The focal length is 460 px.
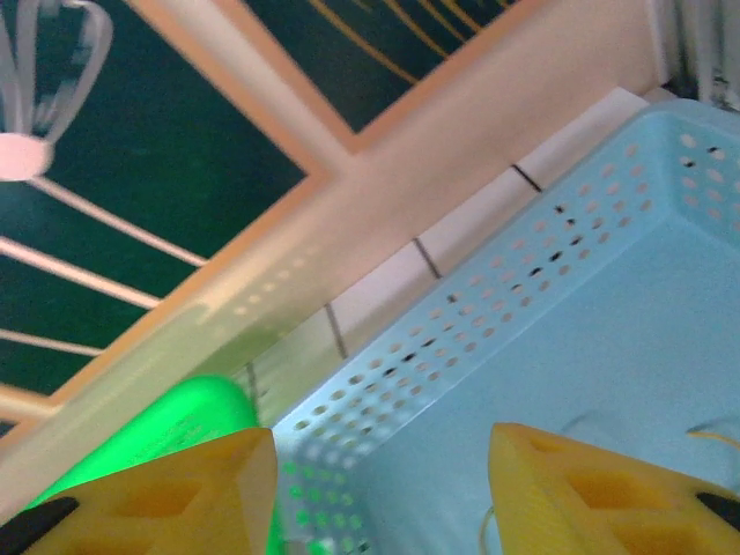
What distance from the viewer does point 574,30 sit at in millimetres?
306

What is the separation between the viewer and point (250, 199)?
1.059 feet

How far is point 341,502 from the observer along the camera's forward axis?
0.927 ft

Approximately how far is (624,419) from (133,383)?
0.390 meters

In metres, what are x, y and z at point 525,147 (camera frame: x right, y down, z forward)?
(0.123, -0.107, 0.360)

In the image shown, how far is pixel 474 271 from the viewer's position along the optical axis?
0.247 m

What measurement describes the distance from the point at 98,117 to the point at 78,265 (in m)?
0.113

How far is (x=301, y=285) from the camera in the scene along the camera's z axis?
15.35 inches

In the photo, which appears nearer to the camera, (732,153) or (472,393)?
(732,153)

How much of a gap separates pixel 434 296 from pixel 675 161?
0.145 metres

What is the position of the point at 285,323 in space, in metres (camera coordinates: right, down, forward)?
(-0.077, 0.037, 0.415)

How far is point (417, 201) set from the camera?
0.366 m

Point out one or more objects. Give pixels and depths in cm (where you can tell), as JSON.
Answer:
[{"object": "pale blue basket", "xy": [601, 348], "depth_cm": 25.9}, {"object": "thin pale strand", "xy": [708, 434]}]

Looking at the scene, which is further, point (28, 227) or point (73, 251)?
point (73, 251)

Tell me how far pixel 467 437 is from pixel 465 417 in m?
0.012

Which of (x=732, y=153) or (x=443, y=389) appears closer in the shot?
(x=732, y=153)

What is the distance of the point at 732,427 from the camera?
0.212m

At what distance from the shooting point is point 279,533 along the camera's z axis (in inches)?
8.89
